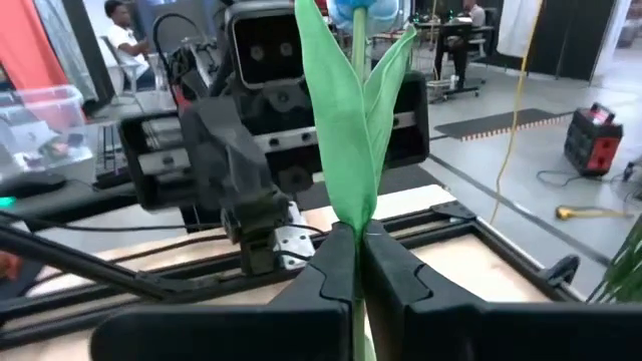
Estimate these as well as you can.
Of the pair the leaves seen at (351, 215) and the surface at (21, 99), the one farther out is the surface at (21, 99).
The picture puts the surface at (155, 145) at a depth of 0.185 m.
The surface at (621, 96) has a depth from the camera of 3.900 m.
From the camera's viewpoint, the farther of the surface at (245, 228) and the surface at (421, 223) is the surface at (421, 223).
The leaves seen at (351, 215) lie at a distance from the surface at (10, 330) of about 0.564 m.
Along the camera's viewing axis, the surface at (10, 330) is 0.425 m out.
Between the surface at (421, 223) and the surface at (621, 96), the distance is 4.886 m.
